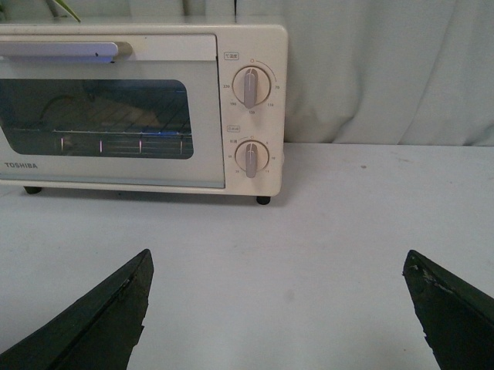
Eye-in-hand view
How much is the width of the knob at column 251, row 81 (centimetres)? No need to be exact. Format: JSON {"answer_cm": 3}
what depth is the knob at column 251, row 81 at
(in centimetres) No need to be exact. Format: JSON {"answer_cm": 28}
